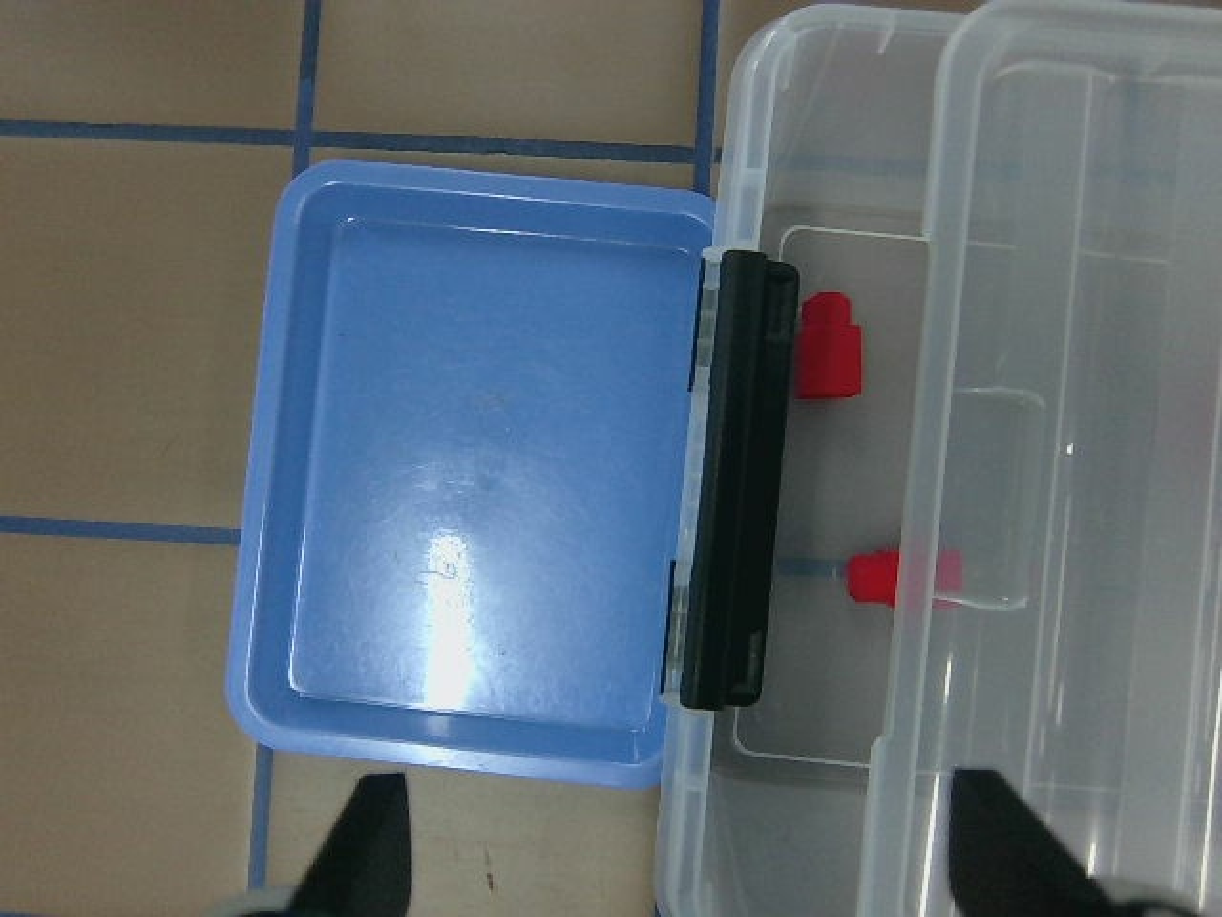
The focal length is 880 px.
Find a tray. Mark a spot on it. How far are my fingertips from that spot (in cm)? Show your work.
Where the fingertips would meet: pixel (684, 779), depth ≈ 16.0 cm
Tray: pixel (480, 495), depth ≈ 52.2 cm
Forward = object depth - fingertip depth = 52.2 - 16.0 = 36.2 cm
Right of the fingertips ≈ -9.4 cm
Down from the fingertips ≈ -3.6 cm
Distance = √(forward² + right² + down²) = √(36.2² + (-9.4)² + (-3.6)²) = 37.6 cm
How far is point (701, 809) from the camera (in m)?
0.349
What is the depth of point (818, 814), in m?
0.477
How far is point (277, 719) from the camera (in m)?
0.497
